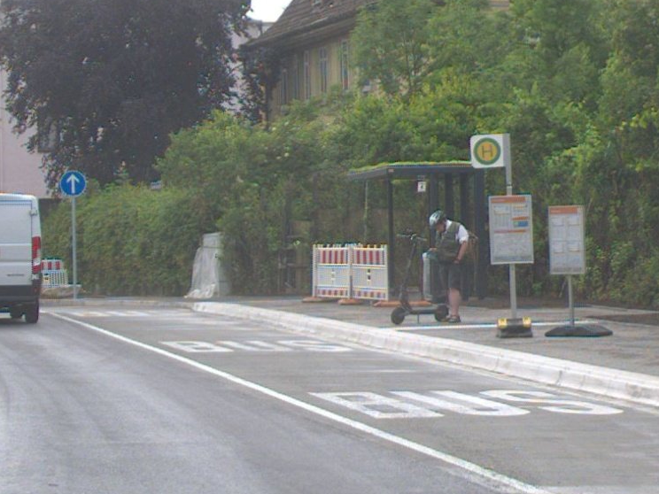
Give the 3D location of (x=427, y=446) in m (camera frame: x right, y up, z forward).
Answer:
(0.68, -1.39, 21.20)

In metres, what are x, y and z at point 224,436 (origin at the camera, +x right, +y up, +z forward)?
(-0.76, -1.37, 22.14)

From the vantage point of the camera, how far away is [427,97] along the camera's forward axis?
69.7m

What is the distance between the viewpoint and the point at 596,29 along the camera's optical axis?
58017 mm

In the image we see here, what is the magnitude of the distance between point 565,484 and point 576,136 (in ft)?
128

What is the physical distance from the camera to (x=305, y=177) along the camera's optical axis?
69812 mm

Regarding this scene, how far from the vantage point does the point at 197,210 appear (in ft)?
233

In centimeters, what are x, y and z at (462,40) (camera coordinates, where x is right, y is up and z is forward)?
(300, 463, 6835)

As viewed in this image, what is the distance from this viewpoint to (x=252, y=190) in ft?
227

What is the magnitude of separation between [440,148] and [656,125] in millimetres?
11405

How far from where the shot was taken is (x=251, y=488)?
17.9m

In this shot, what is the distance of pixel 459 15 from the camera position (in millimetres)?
70950

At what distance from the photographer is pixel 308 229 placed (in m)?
66.7

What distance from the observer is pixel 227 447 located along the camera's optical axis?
21193mm
